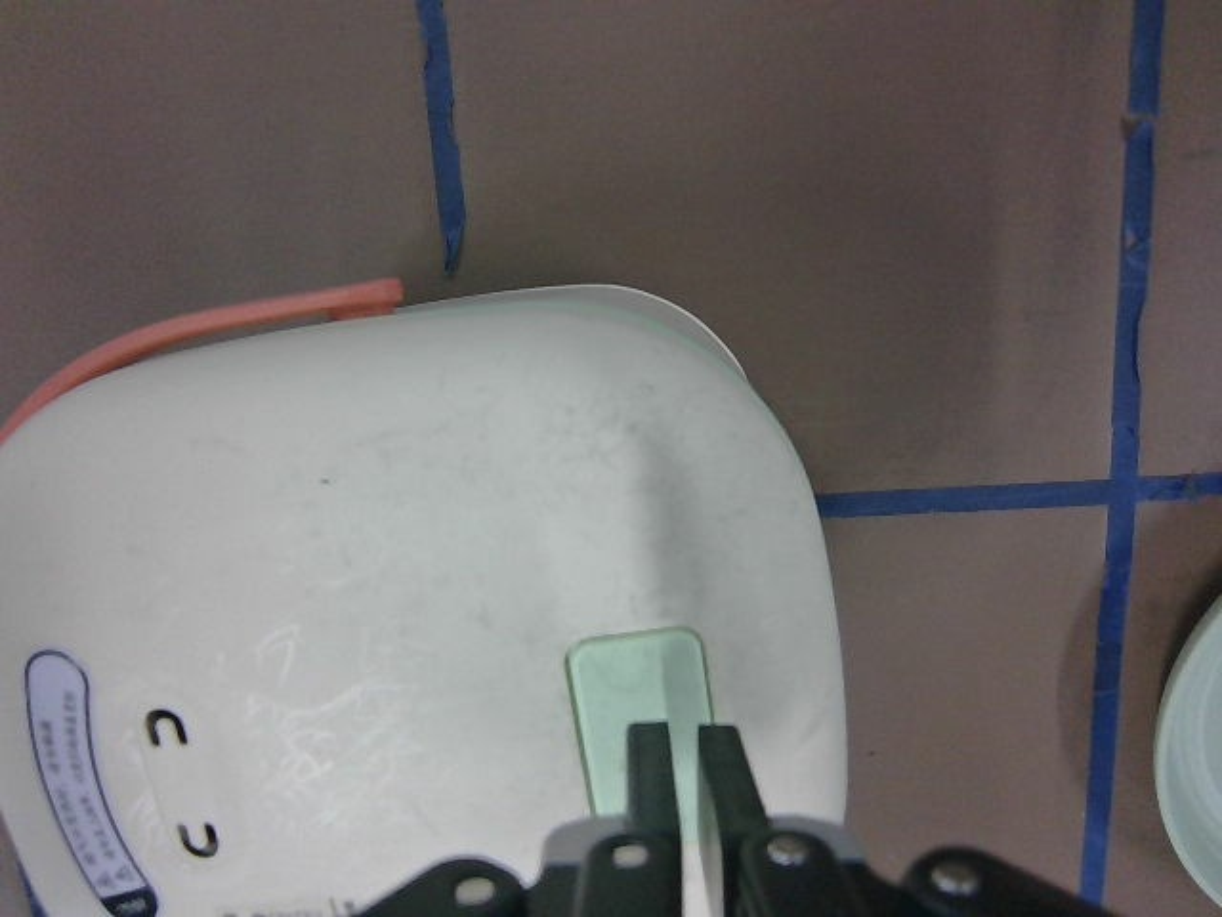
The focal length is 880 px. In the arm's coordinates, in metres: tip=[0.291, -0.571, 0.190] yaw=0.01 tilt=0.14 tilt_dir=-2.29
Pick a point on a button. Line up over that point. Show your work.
Button: pixel (640, 688)
Where the gripper would land: (690, 512)
Offset right in the image: about -0.008 m
Offset up in the image: about 0.015 m (as if seen from straight overhead; perspective puts the point's pixel below the landing spot)
Image right, in the arm's axes = (cos(yaw), sin(yaw)) = (cos(0.01), sin(0.01)) = (1.000, 0.010)
Image up, in the arm's axes = (-sin(yaw), cos(yaw)) = (-0.010, 1.000)
Move = offset right * image right + offset up * image up = -0.008 * (1.000, 0.010) + 0.015 * (-0.010, 1.000) = (-0.008, 0.015) m
Goal = tip + move = (0.291, -0.571) + (-0.008, 0.015) = (0.283, -0.556) m
Distance to move = sqrt((-0.008)^2 + 0.015^2) = 0.017 m
Lined up before moving (within 0.02 m)? 0.017 < 0.02, so yes
